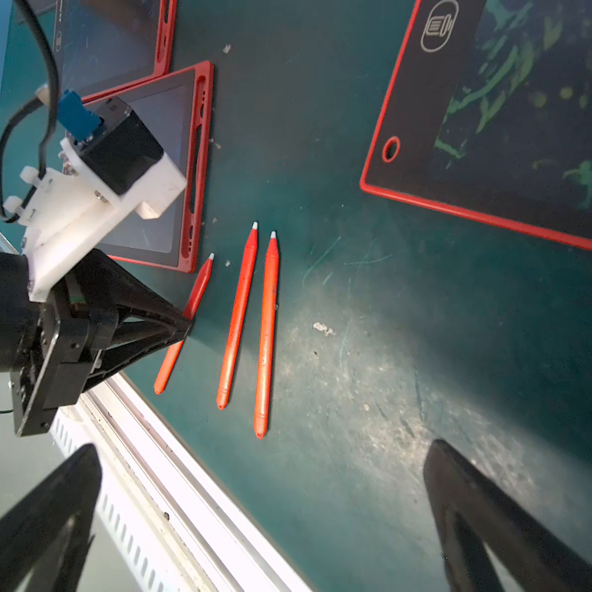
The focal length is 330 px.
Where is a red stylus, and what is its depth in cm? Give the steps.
Pixel: (249, 255)
Edges: (220, 408), (255, 222)
Apparent size = √((255 - 220)² + (408 - 222)²) = 189 px
Actual size ≈ 11.9 cm
Distance = focal length · actual size / apparent size = 330 · 11.9 / 189 = 20.8 cm
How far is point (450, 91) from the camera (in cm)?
14.9
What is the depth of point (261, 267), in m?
0.212
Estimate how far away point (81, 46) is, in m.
0.360
